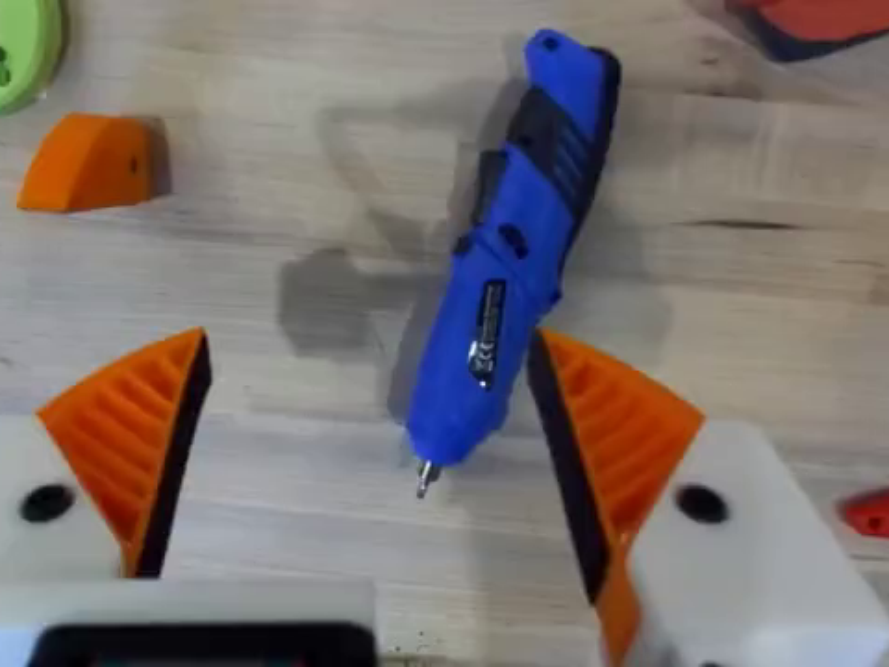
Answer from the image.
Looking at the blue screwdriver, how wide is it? 53 mm
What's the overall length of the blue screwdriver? 199 mm
